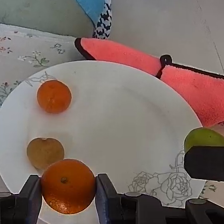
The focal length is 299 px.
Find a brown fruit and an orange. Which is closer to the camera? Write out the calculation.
Brown fruit: at (44, 153), depth ≈ 24.2 cm
Orange: at (67, 186), depth ≈ 14.1 cm
Compare the depths: 14.1 < 24.2
Answer: orange
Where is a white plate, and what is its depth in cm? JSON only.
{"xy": [122, 114], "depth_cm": 30.9}
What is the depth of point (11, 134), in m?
0.270
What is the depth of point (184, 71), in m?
0.334
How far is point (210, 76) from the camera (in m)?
0.324
